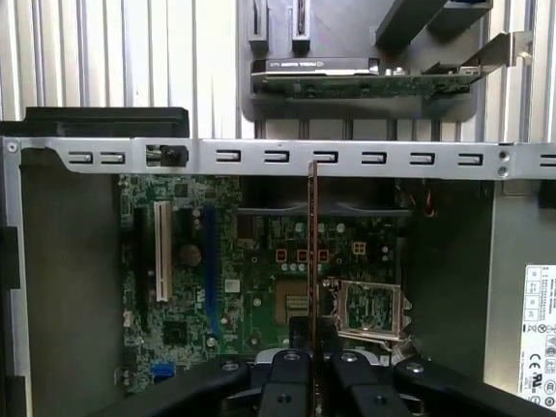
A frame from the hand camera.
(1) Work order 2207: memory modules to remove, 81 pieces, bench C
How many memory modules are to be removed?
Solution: The work order lists 81 memory modules to remove.
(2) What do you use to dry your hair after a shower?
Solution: A towel or a hair dryer.
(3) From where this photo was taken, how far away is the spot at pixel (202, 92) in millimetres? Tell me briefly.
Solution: 338 mm or so.
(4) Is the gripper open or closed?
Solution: Closed on a thin board.
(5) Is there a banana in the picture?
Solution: No, there isn't.
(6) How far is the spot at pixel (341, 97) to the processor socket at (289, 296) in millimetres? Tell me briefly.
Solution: My estimate is 177 mm.
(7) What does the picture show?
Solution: A black gripper holds a thin upright board over an open computer case with a green motherboard inside, and another circuit board rests in a dark tray above it.
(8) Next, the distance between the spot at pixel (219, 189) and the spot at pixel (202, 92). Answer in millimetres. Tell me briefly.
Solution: Just about 87 mm.
